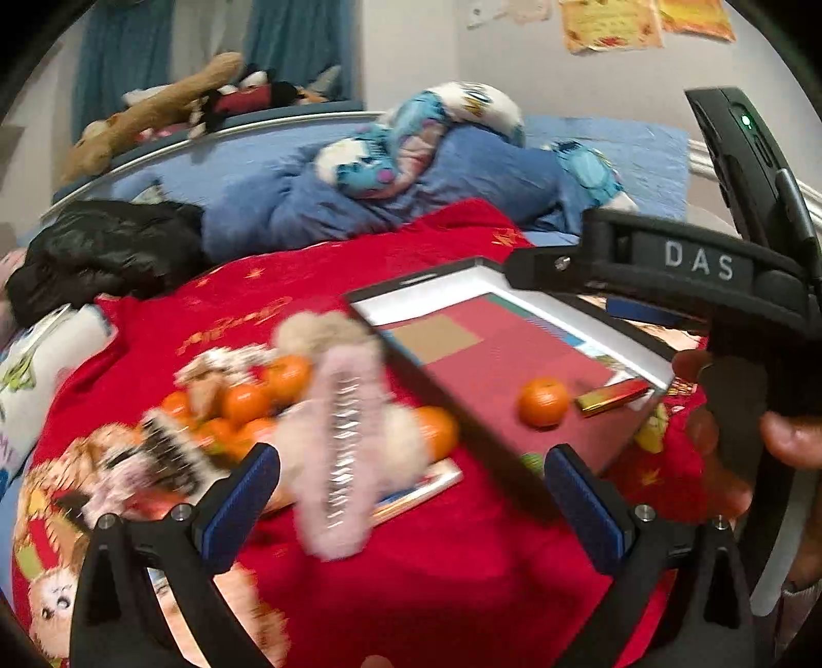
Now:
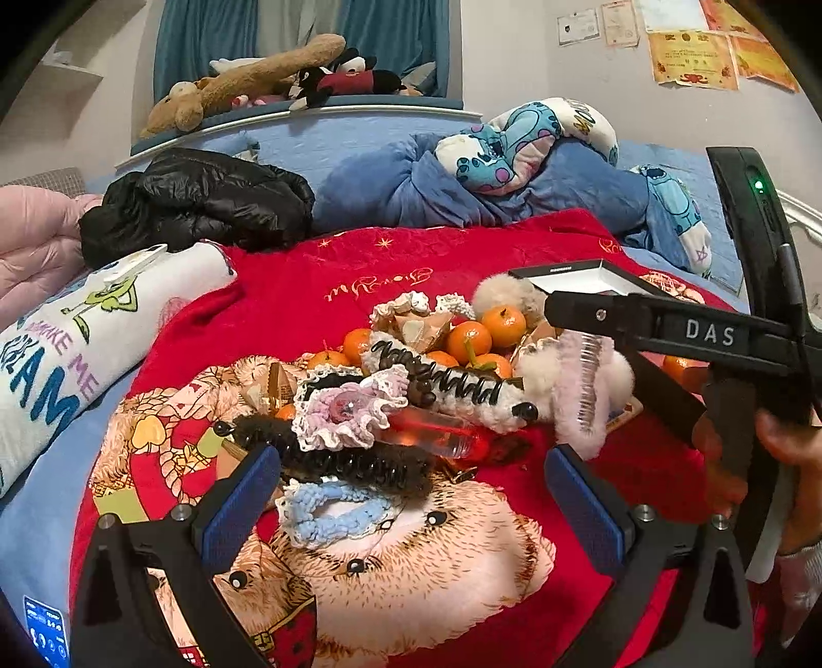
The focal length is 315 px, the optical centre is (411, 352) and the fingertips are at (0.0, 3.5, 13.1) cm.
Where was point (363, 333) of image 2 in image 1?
[175, 397]
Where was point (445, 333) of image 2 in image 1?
[217, 399]
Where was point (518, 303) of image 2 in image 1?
[309, 348]
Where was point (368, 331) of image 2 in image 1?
[180, 394]
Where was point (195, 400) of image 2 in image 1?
[63, 472]
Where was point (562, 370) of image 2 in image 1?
[304, 449]
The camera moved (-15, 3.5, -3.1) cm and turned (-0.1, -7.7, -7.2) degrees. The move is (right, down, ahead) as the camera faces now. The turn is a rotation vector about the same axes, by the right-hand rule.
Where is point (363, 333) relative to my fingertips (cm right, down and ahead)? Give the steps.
Match in image 1: (175, 397)
Lens distortion: too large to triangulate
Depth ≈ 29.1 cm
Right of the camera = (x − centre x) × depth / focal length = (363 − 411) × 29.1 / 315 = -4.4 cm
Down from the camera = (y − centre y) × depth / focal length = (333 − 352) × 29.1 / 315 = -1.8 cm
From the fingertips = (right, down, depth) − fingertips = (-4.4, -1.8, 29.1) − (0.0, 3.5, 13.1) = (-4.4, -5.3, 16.0) cm
Between the fingers? no
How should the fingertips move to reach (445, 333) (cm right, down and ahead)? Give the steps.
Match in image 1: (217, 399)
Lens distortion: too large to triangulate
Depth ≈ 25.7 cm
Right of the camera = (x − centre x) × depth / focal length = (445 − 411) × 25.7 / 315 = 2.8 cm
Down from the camera = (y − centre y) × depth / focal length = (333 − 352) × 25.7 / 315 = -1.6 cm
From the fingertips = (right, down, depth) − fingertips = (2.8, -1.6, 25.7) − (0.0, 3.5, 13.1) = (2.8, -5.1, 12.6) cm
Between the fingers? no
